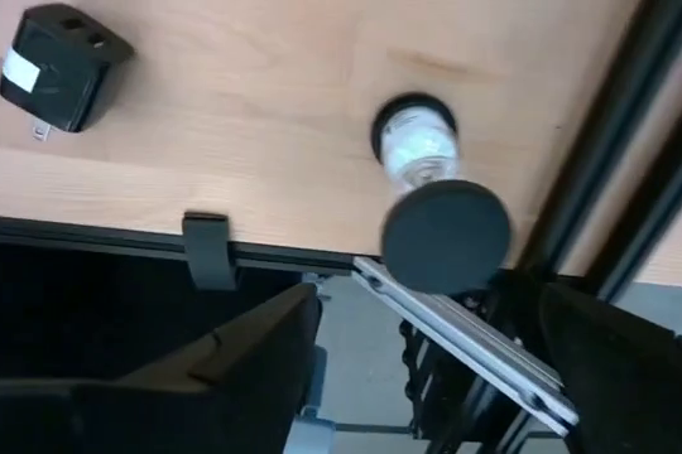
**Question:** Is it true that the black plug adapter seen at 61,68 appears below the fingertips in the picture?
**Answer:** No.

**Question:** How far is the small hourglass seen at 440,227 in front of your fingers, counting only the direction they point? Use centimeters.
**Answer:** Roughly 4.1 cm.

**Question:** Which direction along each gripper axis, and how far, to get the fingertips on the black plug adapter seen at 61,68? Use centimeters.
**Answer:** 14.7 cm left, 5.9 cm up and 8.4 cm forward.

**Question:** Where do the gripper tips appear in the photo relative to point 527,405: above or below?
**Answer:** Above.

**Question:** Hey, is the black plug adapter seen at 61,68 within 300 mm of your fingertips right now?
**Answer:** Yes.

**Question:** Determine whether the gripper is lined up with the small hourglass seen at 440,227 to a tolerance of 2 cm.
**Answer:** Yes.

